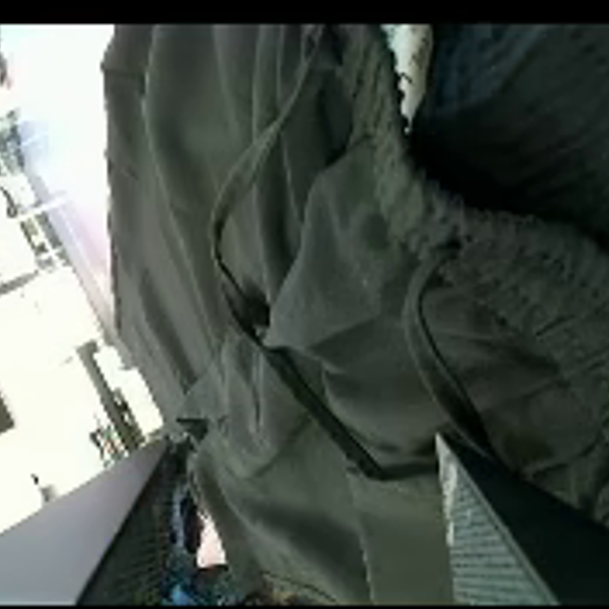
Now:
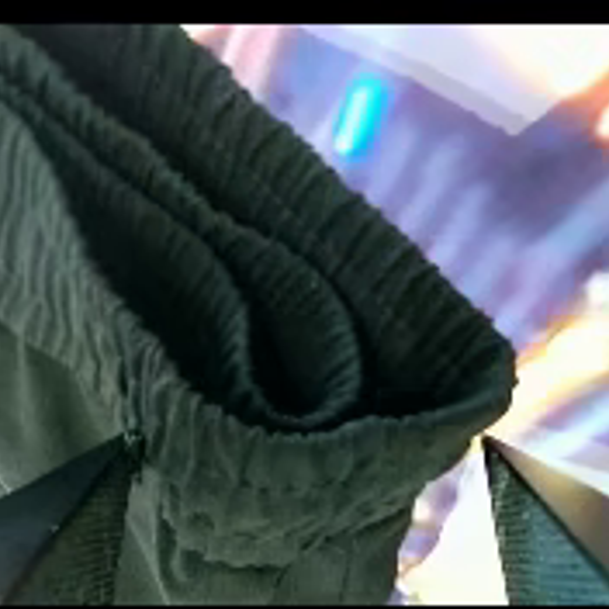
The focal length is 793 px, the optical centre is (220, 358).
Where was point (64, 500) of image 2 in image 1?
on the gripper
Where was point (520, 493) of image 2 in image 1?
on the gripper
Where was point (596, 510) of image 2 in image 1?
on the gripper
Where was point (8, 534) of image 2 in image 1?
on the gripper
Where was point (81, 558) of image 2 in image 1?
on the gripper
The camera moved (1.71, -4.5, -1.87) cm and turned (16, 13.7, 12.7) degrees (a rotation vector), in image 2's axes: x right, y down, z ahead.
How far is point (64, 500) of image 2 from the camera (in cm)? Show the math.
In image 1: it moves with the camera, so can't triangulate
Estimated depth ≈ 13.1 cm
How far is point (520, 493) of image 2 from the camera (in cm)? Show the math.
In image 1: it moves with the camera, so can't triangulate
Estimated depth ≈ 14.1 cm
